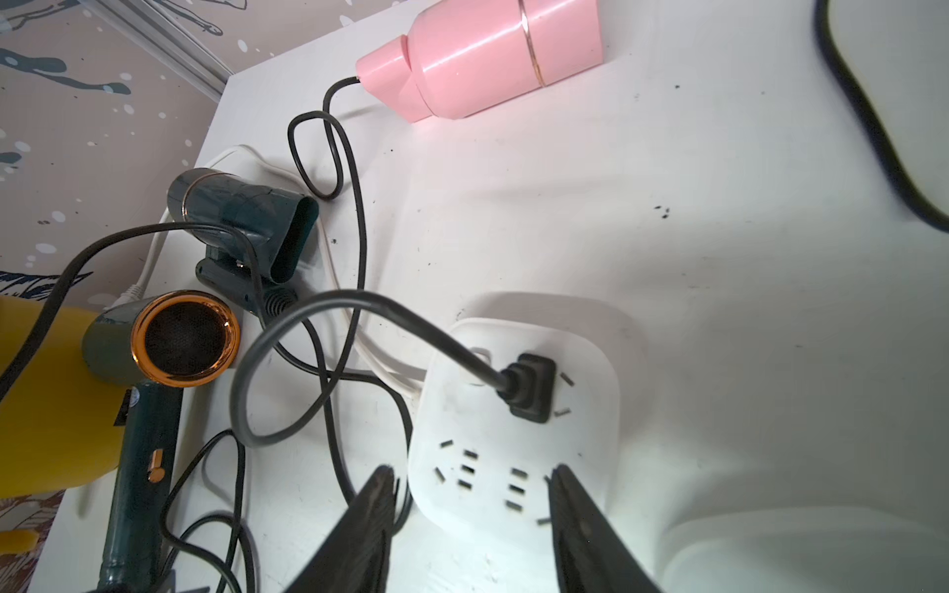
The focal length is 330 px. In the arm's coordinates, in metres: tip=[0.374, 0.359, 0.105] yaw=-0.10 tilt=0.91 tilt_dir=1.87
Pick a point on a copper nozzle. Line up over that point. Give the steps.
Copper nozzle: pixel (185, 339)
Going straight down, the gripper lands at: (537, 462)
Error right in the picture ~ -0.299 m
Error up in the picture ~ 0.076 m
Picture right, in the arm's axes = (cos(yaw), sin(yaw)) = (cos(-0.10), sin(-0.10)) = (0.995, -0.100)
Picture up, in the arm's axes = (-sin(yaw), cos(yaw)) = (0.100, 0.995)
Move = error right * picture right + error up * picture up = -0.299 * (0.995, -0.100) + 0.076 * (0.100, 0.995) = (-0.290, 0.106) m
Goal = tip + move = (0.374, 0.359) + (-0.290, 0.106) = (0.084, 0.465) m
Distance to move = sqrt((-0.290)**2 + 0.106**2) = 0.309 m
Lined up to begin with (within 0.02 m)? 0.309 >= 0.02, so no
